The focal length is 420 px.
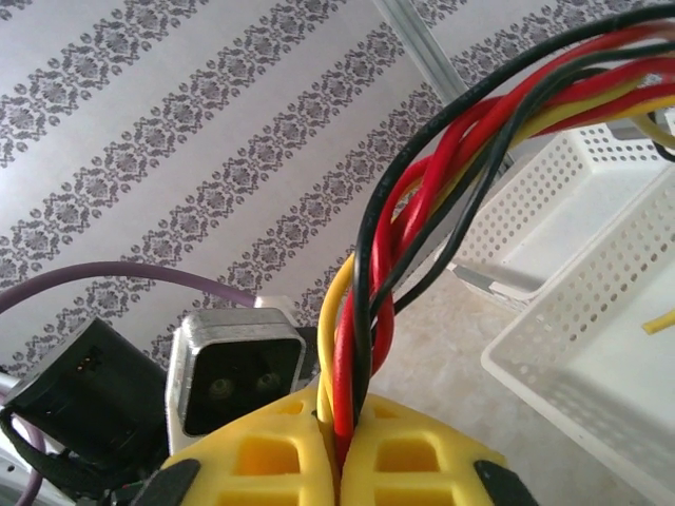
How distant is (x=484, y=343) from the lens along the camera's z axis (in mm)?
523

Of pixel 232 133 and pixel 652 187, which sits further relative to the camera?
pixel 232 133

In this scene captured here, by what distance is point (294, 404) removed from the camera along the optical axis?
8.5cm

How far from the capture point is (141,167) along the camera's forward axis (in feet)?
2.179

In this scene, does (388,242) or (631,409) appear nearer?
(388,242)

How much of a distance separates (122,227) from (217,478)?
0.694 m

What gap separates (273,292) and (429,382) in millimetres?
343

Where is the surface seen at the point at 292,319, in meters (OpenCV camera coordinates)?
(-0.018, 0.026, 0.170)

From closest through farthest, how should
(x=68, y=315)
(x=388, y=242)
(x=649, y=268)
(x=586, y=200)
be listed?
(x=388, y=242) < (x=649, y=268) < (x=586, y=200) < (x=68, y=315)

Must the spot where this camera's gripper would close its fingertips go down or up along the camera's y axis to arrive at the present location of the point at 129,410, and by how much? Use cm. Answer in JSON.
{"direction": "down", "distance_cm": 4.1}

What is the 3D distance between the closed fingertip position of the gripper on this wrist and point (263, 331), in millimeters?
66

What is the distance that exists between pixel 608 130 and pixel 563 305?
305 mm

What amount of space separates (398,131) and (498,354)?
53.7 centimetres

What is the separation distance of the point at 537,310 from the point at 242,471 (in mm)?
386

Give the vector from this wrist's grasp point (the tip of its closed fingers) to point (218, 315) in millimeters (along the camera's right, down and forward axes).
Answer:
(-45, -14, 61)

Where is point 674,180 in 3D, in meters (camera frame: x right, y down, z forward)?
(0.333, -0.076, 0.406)

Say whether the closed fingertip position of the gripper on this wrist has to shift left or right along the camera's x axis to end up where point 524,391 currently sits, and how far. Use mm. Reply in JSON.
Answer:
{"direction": "right", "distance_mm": 151}

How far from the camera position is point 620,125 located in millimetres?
537

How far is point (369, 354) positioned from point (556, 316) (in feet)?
1.272

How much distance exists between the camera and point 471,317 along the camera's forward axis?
57.4 cm

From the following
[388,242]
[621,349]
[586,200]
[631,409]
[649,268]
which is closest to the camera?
[388,242]

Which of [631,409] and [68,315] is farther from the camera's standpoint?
[68,315]

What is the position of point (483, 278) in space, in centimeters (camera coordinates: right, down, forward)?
(16.9, 2.5, 48.2)

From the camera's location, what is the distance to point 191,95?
67.5 cm

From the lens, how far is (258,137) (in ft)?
2.365

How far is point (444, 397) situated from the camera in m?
0.501

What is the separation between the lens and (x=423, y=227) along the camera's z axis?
3.16 inches
